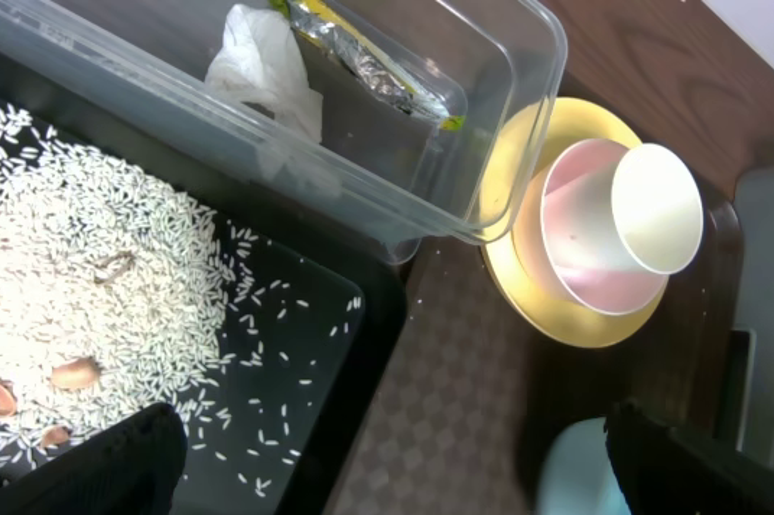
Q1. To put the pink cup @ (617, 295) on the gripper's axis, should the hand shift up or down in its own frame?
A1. down

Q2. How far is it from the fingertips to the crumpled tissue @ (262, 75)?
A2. 21.9 centimetres

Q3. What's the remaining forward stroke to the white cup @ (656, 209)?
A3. 19.9 centimetres

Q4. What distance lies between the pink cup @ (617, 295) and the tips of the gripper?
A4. 26.2 centimetres

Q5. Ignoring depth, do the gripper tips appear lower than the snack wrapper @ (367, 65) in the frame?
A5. yes

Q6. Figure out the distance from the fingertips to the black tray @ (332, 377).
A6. 18.9 centimetres

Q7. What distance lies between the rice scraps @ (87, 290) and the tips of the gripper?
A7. 20.5 centimetres

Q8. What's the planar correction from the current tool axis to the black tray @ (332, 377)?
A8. left 3.5 centimetres and down 11.2 centimetres

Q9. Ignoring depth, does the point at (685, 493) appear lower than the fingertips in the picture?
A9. yes

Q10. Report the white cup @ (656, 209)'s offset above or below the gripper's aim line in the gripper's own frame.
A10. down 2.5 centimetres

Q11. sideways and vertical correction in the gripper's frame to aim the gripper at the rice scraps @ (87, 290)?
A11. left 15.2 centimetres and down 4.3 centimetres

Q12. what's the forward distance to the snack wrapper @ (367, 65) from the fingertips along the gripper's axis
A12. 21.1 centimetres

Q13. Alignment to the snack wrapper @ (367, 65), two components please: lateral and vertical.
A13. left 1.3 centimetres and up 5.6 centimetres

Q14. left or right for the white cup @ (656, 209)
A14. right

